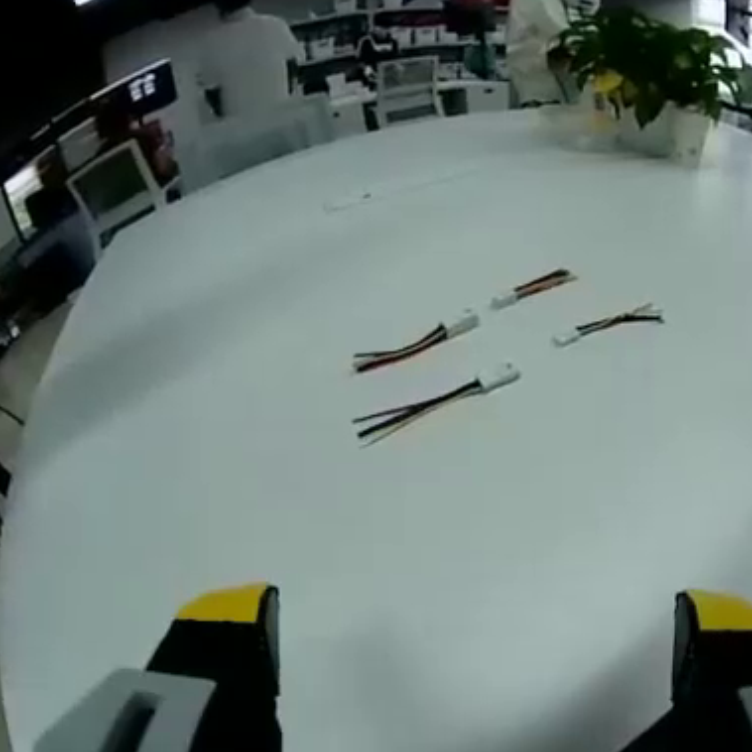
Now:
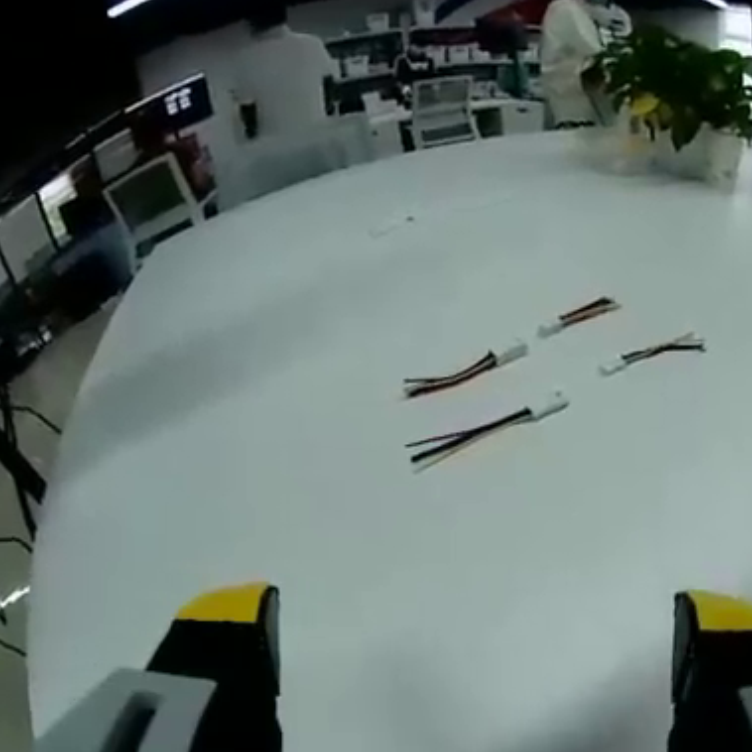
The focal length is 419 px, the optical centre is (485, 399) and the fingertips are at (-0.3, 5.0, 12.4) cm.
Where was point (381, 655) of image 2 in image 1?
[341, 635]
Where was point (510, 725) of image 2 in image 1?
[483, 707]
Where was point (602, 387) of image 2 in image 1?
[555, 359]
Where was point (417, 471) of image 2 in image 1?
[365, 446]
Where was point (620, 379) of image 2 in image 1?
[574, 350]
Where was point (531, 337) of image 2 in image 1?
[483, 308]
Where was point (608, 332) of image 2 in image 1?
[562, 303]
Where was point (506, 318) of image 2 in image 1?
[461, 291]
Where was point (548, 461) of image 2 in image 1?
[500, 434]
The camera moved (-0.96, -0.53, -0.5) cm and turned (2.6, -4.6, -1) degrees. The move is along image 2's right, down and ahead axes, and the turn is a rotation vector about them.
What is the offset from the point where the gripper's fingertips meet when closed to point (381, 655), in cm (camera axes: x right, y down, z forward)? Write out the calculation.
Same point in image 1: (341, 635)
Lens distortion: too large to triangulate
Depth ≈ 15.7 cm
Right of the camera ≈ -4.6 cm
Down from the camera ≈ 11.4 cm
From the fingertips = (right, down, depth) − fingertips = (-4.6, 11.4, 15.7) − (-0.3, 5.0, 12.4) = (-4.3, 6.4, 3.3) cm
Between the fingers? no
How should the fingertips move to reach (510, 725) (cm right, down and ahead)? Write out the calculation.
Same point in image 1: (483, 707)
Lens distortion: too large to triangulate
Depth ≈ 13.2 cm
Right of the camera ≈ 1.0 cm
Down from the camera ≈ 13.3 cm
From the fingertips = (right, down, depth) − fingertips = (1.0, 13.3, 13.2) − (-0.3, 5.0, 12.4) = (1.3, 8.3, 0.8) cm
Between the fingers? no
